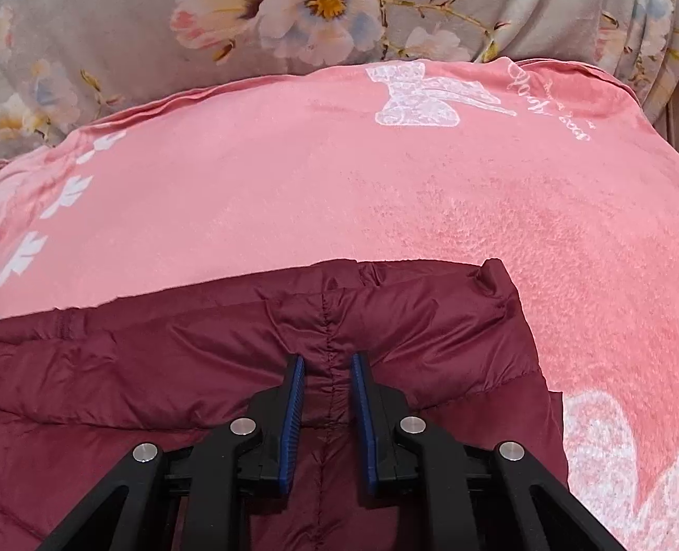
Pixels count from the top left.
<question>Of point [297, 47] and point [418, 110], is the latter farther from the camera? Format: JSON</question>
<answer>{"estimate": false}</answer>
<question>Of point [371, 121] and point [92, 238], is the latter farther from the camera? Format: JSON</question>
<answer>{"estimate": false}</answer>
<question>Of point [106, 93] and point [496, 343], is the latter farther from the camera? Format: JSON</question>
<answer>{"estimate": false}</answer>
